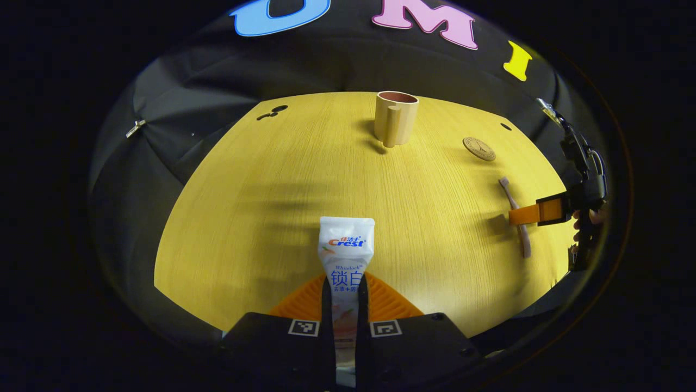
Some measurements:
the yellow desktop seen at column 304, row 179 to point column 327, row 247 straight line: 16.9 cm
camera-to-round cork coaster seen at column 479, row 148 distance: 31.3 cm
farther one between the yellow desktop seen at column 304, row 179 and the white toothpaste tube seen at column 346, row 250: the yellow desktop
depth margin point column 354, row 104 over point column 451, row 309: 29.4 cm
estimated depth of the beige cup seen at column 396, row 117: 22.6 cm
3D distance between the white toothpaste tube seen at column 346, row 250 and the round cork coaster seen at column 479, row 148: 41.4 cm
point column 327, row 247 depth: 12.9 cm
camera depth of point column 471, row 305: 14.1 cm
